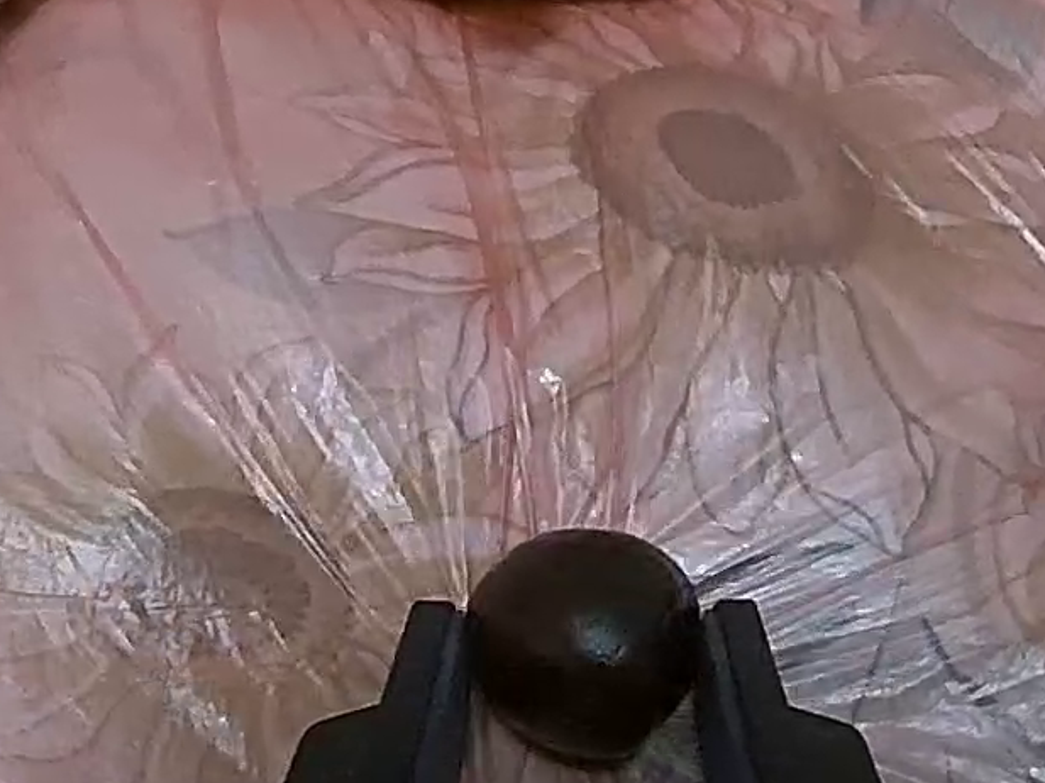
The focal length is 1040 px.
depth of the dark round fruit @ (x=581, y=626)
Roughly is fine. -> 11cm
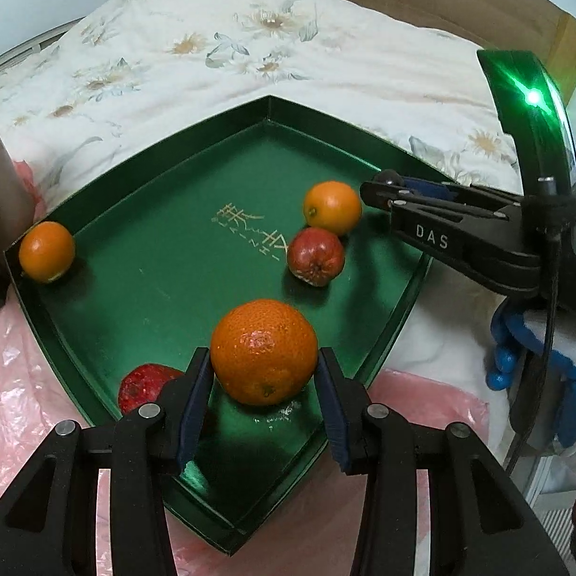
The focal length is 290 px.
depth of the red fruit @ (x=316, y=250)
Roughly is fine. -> 15cm
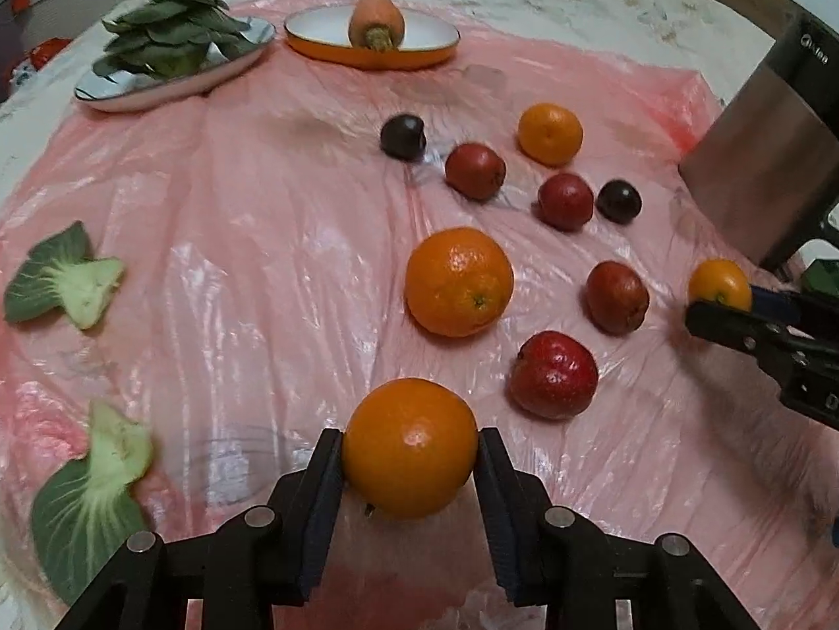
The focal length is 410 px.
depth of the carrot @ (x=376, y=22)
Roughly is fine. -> 25cm
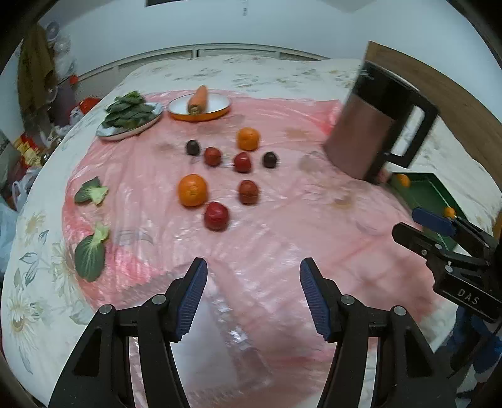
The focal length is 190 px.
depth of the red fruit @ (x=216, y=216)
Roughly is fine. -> 23cm
